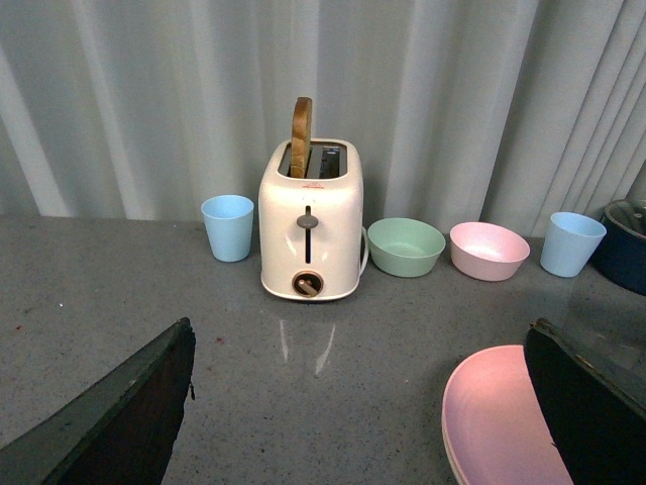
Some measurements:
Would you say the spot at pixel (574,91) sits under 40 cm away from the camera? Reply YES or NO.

NO

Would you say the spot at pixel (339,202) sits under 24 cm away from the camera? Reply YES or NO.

NO

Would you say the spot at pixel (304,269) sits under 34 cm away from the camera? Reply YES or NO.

NO

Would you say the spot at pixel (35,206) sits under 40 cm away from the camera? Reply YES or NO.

NO

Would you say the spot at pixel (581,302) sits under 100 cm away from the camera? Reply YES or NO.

YES

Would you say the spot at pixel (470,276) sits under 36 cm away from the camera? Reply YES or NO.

NO

